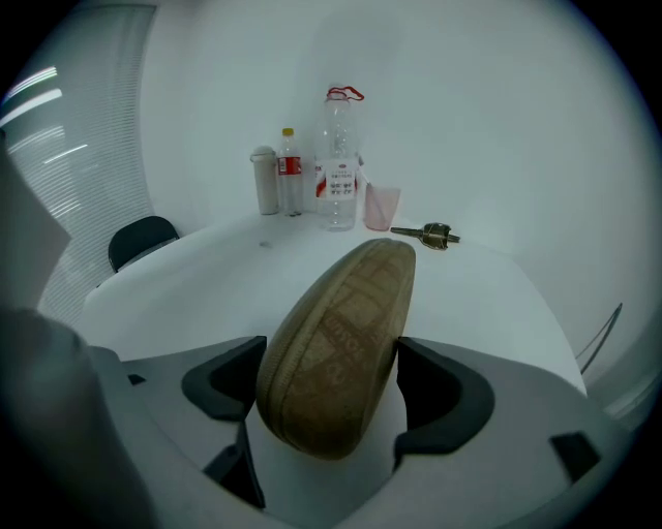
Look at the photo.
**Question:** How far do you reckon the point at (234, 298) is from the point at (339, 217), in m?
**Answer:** 0.266 m

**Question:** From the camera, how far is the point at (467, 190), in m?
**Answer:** 0.251 m

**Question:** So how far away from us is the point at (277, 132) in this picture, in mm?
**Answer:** 359 mm

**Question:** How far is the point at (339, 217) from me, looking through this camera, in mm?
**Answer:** 347 mm

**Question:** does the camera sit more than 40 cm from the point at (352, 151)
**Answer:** Nope

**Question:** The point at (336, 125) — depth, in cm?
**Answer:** 26.3 cm

